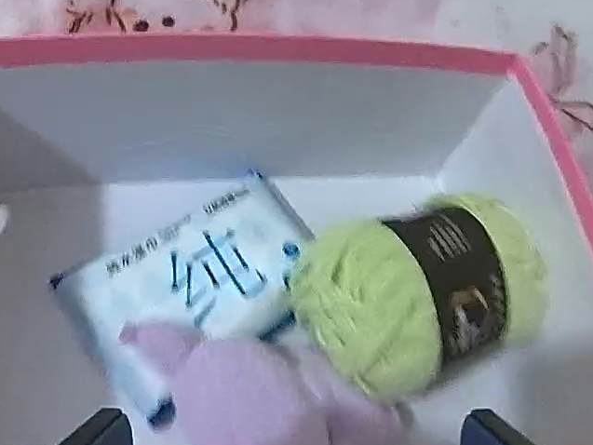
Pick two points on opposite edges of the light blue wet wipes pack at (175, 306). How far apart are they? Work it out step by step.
True size ≈ 12.0 cm
Endpoints: (95, 357), (304, 227)
Apparent size = √((304 − 95)² + (357 − 227)²) = 246 px
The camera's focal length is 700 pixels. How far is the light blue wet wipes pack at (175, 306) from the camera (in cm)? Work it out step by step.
Depth = focal length × true size / apparent size = 700 × 12.0 / 246 = 34.1 cm
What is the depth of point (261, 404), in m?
0.280
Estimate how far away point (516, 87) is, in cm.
33.4
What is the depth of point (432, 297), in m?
0.291
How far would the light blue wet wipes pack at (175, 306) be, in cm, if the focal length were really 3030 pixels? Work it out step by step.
Depth = focal length × true size / apparent size = 3030 × 12.0 / 246 = 147.8 cm
